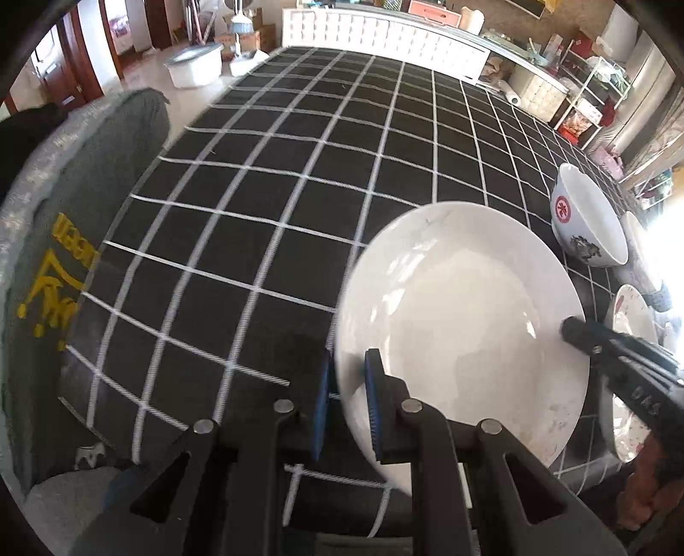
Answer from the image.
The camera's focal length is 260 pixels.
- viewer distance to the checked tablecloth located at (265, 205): 17.3 centimetres.
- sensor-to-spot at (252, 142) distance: 19.7 centimetres.
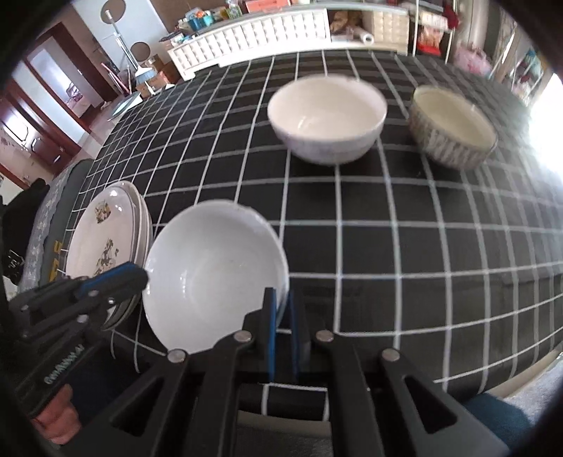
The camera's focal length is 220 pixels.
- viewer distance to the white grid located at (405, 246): 16.4 centimetres.
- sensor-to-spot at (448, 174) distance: 17.6 centimetres.
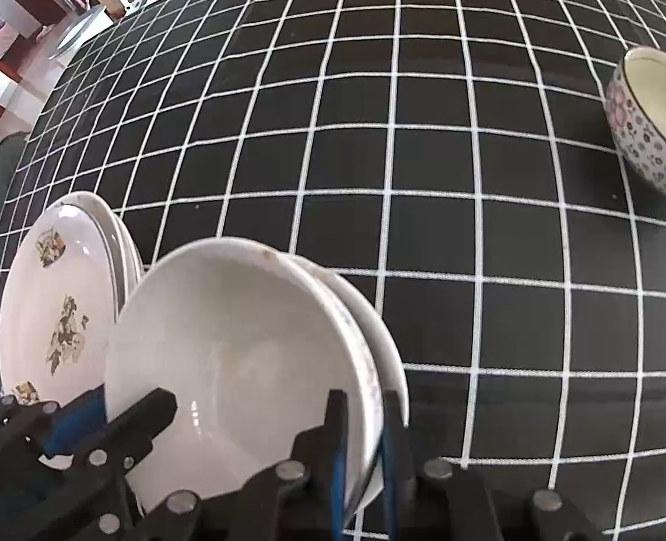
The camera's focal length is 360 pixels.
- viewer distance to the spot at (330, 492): 7.0 centimetres.
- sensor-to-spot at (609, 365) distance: 14.3 centimetres.
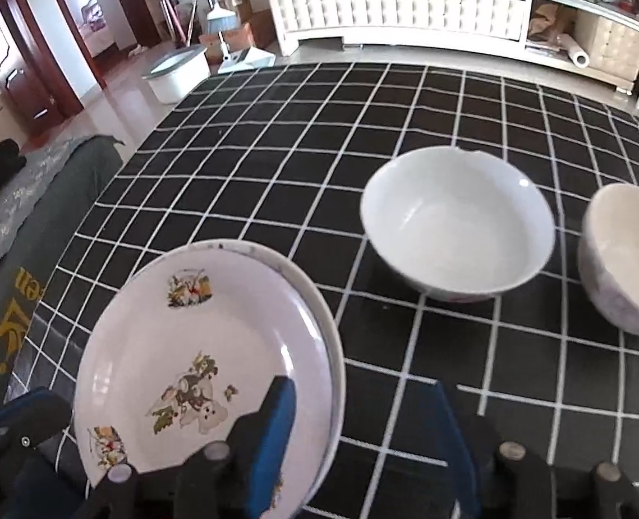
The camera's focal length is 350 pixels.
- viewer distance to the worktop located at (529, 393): 16.7 centimetres.
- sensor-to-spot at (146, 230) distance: 31.8 centimetres.
